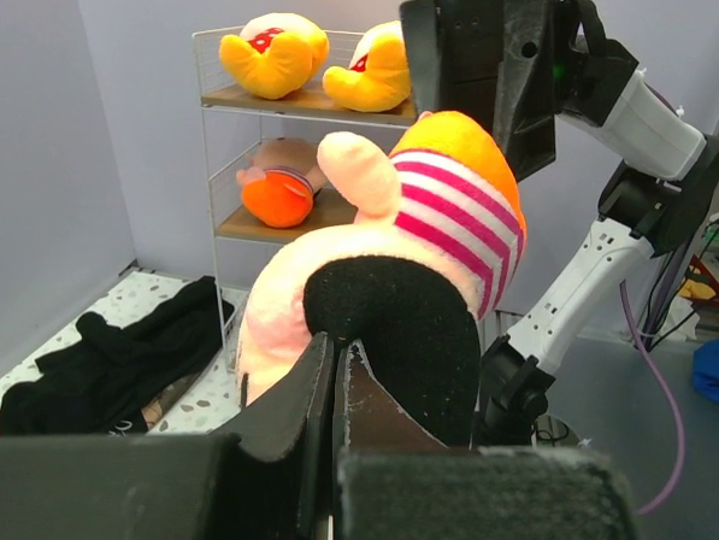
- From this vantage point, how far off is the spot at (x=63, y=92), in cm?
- 78.4 cm.
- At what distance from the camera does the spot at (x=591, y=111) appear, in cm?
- 38.0 cm.
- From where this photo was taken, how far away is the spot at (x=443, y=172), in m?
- 0.180 m.
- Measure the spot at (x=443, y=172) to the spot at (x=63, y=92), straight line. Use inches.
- 33.3 in.
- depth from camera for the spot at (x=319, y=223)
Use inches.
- 25.6 in.
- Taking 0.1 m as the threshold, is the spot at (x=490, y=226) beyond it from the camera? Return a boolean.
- True
